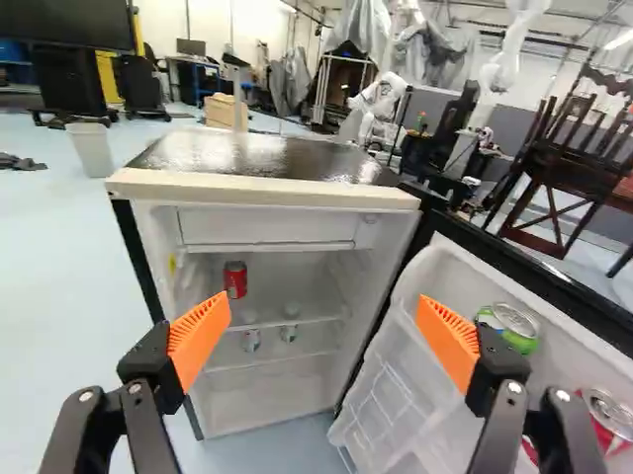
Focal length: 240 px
the fridge located at (267, 188) depth value:
32.4 cm
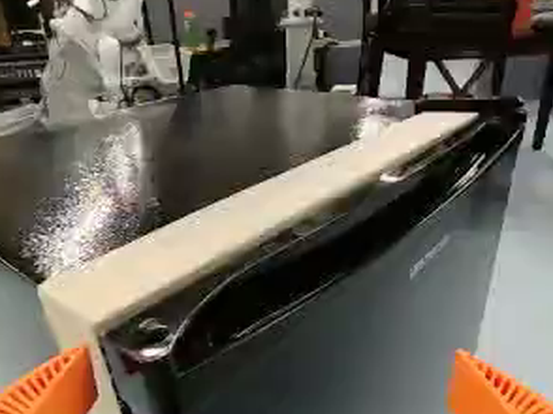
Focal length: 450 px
the point at (61, 68) depth value:
285.3 cm
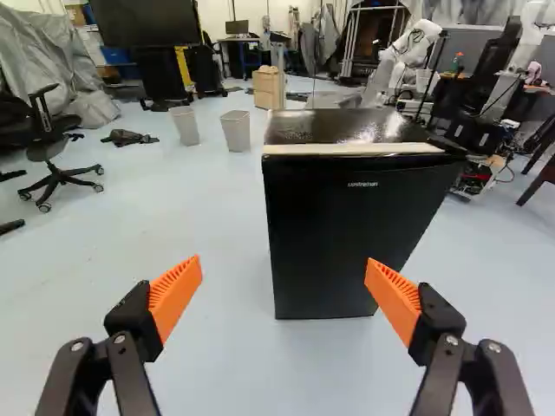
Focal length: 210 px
the point at (481, 243) depth value:
129.4 cm
